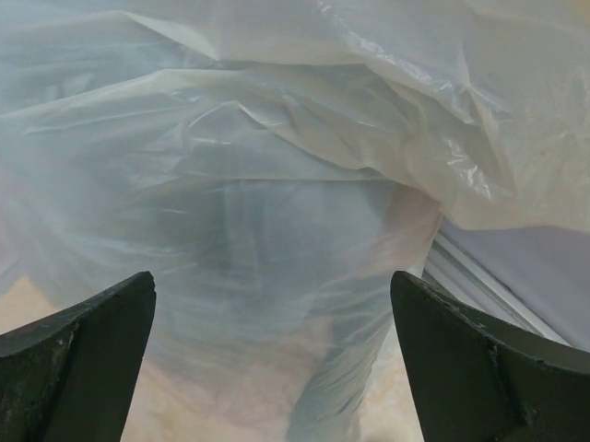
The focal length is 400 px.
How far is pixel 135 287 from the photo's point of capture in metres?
0.125

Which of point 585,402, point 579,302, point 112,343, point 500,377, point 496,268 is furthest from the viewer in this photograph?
point 496,268

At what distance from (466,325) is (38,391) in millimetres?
91

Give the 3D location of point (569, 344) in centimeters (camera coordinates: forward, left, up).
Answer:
(37.3, -25.4, -11.5)

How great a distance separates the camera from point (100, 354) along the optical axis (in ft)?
0.326

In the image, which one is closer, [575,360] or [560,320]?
[575,360]

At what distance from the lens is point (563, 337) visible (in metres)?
0.376

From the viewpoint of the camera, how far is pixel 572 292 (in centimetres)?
34.9

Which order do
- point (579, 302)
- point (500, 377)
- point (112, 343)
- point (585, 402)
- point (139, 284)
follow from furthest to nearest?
point (579, 302), point (139, 284), point (112, 343), point (500, 377), point (585, 402)

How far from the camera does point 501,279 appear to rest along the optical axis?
39.7 centimetres

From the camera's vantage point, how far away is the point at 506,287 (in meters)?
0.396

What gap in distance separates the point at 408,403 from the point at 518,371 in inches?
13.58

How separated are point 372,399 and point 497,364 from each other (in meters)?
0.338

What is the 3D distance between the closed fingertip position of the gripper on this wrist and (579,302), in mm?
328

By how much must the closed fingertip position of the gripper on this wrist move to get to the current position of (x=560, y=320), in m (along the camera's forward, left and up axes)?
(0.222, -0.254, -0.071)

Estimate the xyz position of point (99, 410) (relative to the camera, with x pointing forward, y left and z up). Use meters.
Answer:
(0.099, 0.050, -0.048)

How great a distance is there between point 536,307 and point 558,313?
18mm

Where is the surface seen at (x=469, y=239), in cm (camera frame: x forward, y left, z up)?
(40.5, -17.5, -1.9)

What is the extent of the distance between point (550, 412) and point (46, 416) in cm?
9.1

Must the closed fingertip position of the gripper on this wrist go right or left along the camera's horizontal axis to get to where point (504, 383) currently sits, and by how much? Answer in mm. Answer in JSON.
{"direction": "right", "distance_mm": 48}

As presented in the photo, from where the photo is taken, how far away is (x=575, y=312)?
14.02 inches

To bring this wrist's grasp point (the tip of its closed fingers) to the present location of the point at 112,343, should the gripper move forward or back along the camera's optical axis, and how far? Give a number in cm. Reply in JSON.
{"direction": "back", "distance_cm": 4.1}

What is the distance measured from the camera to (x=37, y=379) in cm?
7.4

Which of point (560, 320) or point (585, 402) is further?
point (560, 320)

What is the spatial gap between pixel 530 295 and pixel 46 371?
41.1cm

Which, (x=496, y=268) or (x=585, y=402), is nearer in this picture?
(x=585, y=402)

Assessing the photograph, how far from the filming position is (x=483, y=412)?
0.272 feet
